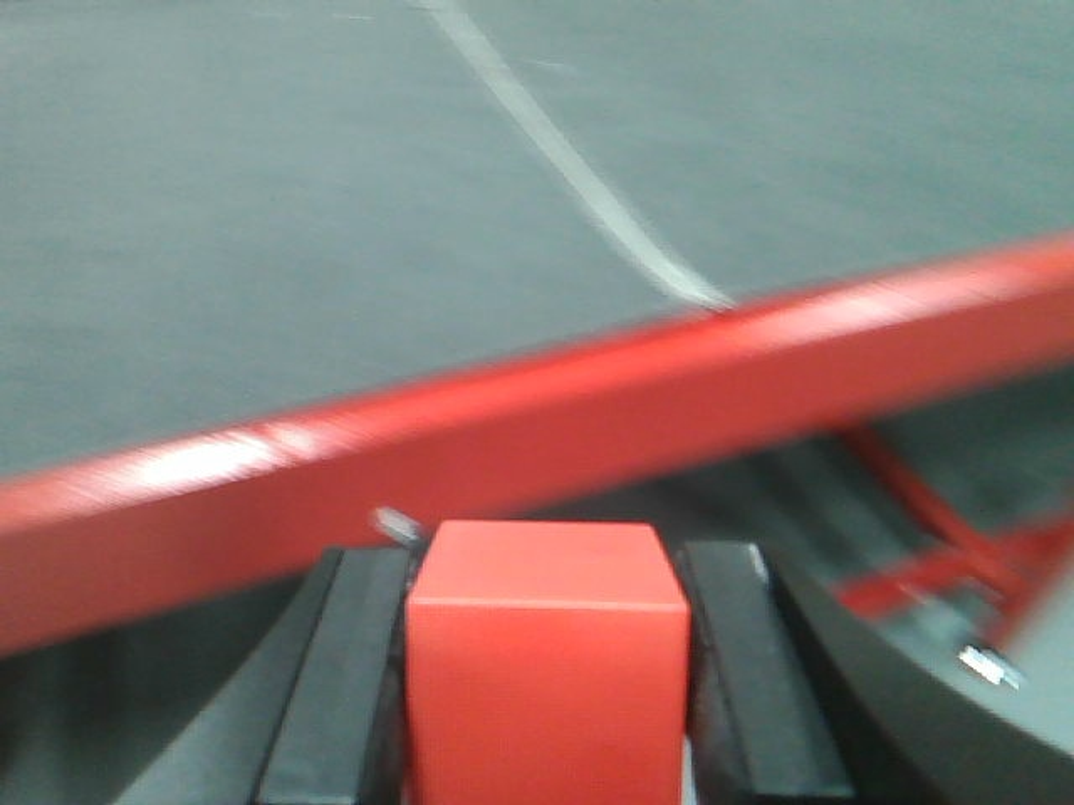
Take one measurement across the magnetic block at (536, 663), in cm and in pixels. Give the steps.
Real size ≈ 3.1 cm
Opposite edges: (406, 663), (687, 663)
Apparent size = 687 - 406 = 281 px
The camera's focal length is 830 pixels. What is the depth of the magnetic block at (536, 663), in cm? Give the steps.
Distance = focal length * real size / apparent size = 830 * 3.1 / 281 = 9.2 cm
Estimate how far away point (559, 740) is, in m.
0.09
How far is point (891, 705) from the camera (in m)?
0.07
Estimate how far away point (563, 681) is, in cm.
9.2
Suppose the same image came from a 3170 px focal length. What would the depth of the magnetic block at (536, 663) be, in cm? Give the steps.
Distance = focal length * real size / apparent size = 3170 * 3.1 / 281 = 35.0 cm
